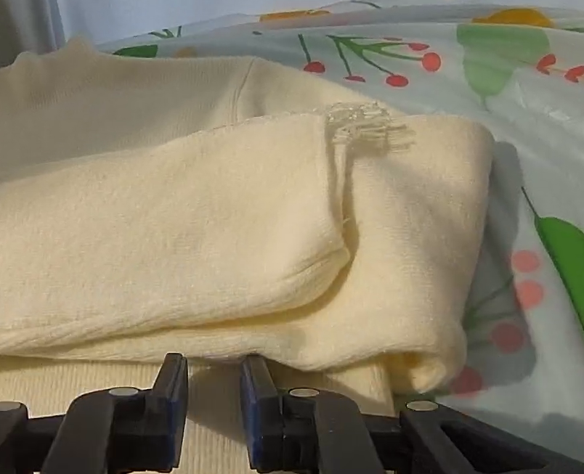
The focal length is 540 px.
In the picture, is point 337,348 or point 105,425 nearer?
point 105,425

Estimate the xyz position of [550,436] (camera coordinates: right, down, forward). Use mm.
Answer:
(81, 60, 145)

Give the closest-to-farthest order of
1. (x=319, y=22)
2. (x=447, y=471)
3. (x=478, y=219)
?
(x=447, y=471)
(x=478, y=219)
(x=319, y=22)

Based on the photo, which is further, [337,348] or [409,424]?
[337,348]

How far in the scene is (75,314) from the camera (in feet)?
0.538

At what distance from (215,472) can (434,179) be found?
124mm

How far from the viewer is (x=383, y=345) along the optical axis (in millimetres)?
142

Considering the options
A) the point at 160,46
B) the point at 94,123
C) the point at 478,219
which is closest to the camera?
the point at 478,219

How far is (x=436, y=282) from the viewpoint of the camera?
6.00 inches

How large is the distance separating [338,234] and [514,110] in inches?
5.70

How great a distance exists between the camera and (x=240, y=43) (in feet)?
1.040

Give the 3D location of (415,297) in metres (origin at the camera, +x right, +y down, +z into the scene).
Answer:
(0.034, 0.016, 0.146)

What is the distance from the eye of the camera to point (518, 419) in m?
0.151

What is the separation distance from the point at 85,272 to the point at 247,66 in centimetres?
15.6

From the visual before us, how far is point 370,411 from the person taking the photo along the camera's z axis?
0.487 feet

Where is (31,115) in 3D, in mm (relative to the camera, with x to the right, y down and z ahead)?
(-147, -71, 279)

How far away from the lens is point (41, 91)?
29.2cm

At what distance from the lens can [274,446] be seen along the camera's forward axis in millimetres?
91

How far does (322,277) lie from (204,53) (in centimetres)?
20.9

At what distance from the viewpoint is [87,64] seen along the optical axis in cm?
29.8

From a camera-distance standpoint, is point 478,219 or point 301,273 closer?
point 301,273

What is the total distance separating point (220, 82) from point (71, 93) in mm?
91

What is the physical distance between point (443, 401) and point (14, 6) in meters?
0.396
